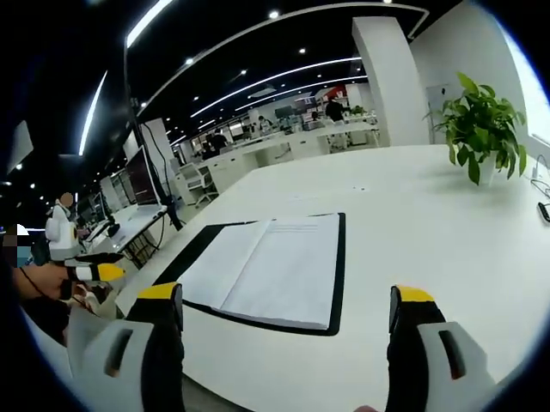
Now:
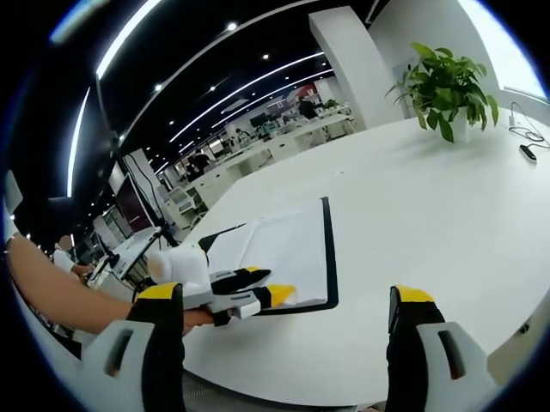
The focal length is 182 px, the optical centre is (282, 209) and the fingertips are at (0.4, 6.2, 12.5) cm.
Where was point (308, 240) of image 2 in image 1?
[319, 257]
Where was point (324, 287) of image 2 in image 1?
[327, 313]
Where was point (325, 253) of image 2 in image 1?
[334, 275]
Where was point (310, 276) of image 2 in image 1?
[315, 297]
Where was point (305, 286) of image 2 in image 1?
[309, 306]
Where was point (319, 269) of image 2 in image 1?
[325, 292]
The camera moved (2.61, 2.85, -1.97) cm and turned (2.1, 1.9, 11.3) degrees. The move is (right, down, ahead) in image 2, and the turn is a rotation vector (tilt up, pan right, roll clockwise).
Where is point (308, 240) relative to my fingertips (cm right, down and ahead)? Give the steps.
Same point in image 1: (319, 257)
Lens distortion: too large to triangulate
Depth by eye ≈ 35.2 cm
Right of the camera = (x - centre x) × depth / focal length = (308 - 282) × 35.2 / 182 = 5.0 cm
Down from the camera = (y - centre y) × depth / focal length = (240 - 209) × 35.2 / 182 = 6.0 cm
From the fingertips = (right, down, depth) - fingertips = (5.0, 6.0, 35.2) - (0.4, 6.2, 12.5) = (4.6, -0.2, 22.7) cm
Between the fingers? no
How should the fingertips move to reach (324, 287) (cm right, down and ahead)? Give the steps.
Same point in image 1: (327, 313)
Lens distortion: too large to triangulate
Depth by eye ≈ 23.9 cm
Right of the camera ≈ 6.0 cm
Down from the camera ≈ 11.2 cm
From the fingertips = (right, down, depth) - fingertips = (6.0, 11.2, 23.9) - (0.4, 6.2, 12.5) = (5.6, 5.0, 11.4) cm
Between the fingers? no
